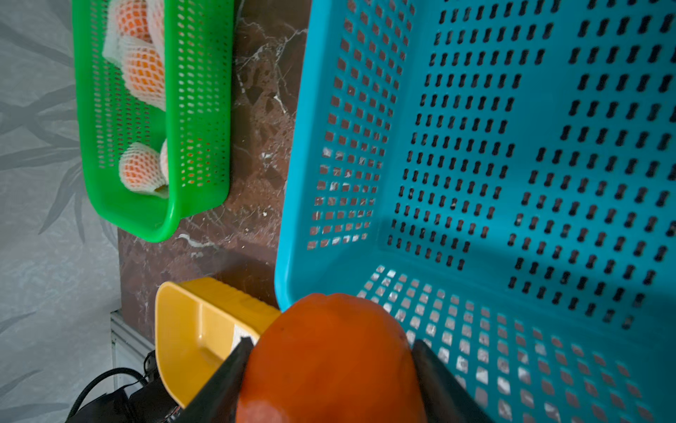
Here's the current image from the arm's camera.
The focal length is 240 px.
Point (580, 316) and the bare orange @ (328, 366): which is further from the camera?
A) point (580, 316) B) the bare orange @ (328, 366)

A) point (580, 316)

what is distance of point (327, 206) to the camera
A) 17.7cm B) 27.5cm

A) 17.7cm

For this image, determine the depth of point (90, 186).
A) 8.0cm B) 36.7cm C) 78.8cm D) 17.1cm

B) 36.7cm

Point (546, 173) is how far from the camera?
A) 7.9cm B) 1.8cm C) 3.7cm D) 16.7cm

D) 16.7cm

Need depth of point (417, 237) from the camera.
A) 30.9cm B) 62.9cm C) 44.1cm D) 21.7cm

D) 21.7cm

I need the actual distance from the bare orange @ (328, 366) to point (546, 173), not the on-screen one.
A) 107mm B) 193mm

B) 193mm

